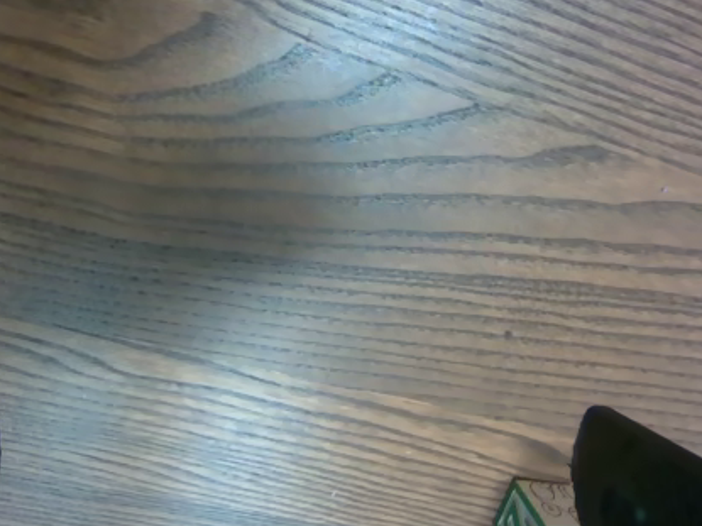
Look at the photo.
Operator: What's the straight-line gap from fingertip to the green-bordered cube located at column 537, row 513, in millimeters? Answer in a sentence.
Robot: The fingertips are 201 millimeters from the green-bordered cube located at column 537, row 513.
